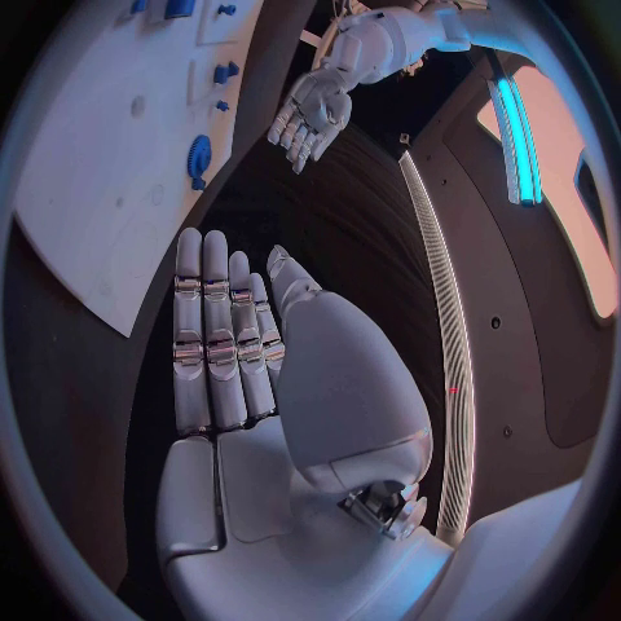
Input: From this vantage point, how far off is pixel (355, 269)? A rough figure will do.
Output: Roughly 89 cm.
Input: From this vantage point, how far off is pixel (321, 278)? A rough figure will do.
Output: Roughly 78 cm.
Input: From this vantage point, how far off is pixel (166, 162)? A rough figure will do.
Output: Roughly 17 cm.
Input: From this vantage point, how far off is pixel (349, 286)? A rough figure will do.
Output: Roughly 83 cm.
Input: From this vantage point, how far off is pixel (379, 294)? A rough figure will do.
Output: Roughly 90 cm.
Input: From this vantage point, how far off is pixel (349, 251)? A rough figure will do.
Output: Roughly 92 cm.
